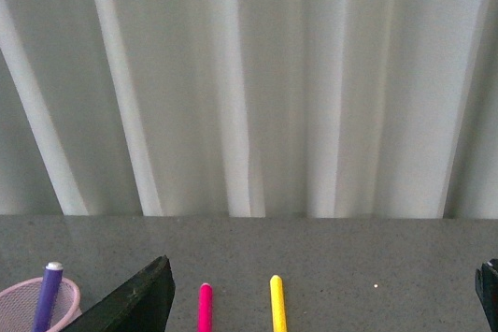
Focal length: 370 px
> If a tool must reach the pink pen at (205, 319) from the side not facing the purple pen at (52, 274), is that left or right, from the camera's view?
[A] left
[B] right
[B] right
> Reading this photo left to right like a line of text, which comes first, the purple pen at (52, 274) or the pink pen at (205, 319)?
[A] the pink pen
[B] the purple pen
[B] the purple pen
